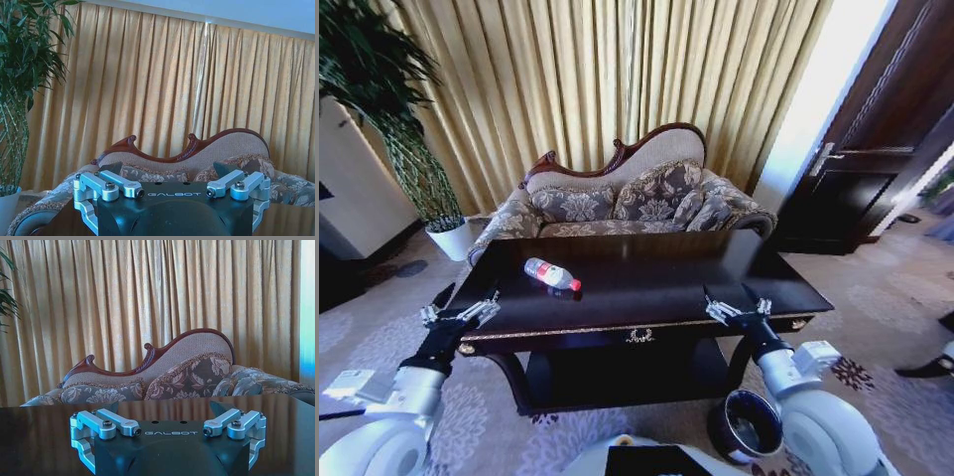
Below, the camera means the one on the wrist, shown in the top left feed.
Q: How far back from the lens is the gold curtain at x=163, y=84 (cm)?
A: Roughly 236.1cm.
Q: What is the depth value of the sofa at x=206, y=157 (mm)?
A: Roughly 1799mm.
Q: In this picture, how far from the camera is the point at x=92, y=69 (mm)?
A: Roughly 2289mm.
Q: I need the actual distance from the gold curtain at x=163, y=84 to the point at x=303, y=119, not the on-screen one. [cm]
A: Roughly 190.6cm.
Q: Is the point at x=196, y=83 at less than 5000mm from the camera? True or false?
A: True.
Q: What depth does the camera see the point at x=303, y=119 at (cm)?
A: Roughly 253.9cm.
